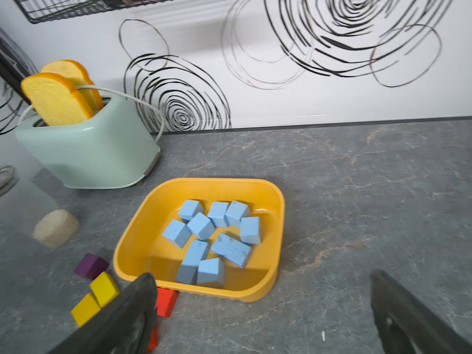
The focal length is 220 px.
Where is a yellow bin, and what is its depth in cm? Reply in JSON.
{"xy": [143, 253], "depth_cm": 36.8}
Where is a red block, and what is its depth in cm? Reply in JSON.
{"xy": [167, 295], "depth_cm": 31.3}
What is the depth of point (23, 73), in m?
0.629
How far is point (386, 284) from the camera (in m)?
0.084
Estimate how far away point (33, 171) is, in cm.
66.6
